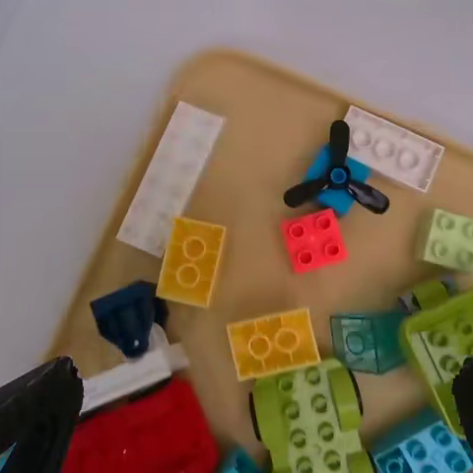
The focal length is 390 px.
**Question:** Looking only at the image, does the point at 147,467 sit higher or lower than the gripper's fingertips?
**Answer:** Lower

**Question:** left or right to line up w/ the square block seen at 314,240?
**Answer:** Right

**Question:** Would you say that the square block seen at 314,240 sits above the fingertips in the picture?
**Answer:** Yes

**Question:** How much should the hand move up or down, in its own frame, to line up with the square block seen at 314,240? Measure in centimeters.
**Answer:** 2.8 centimeters down

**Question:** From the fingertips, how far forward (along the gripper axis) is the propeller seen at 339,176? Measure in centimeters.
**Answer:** 14.8 centimeters

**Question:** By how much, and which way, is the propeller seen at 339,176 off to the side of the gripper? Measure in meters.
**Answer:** 0.044 meters right

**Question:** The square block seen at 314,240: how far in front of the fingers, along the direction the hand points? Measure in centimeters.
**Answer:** 13.4 centimeters

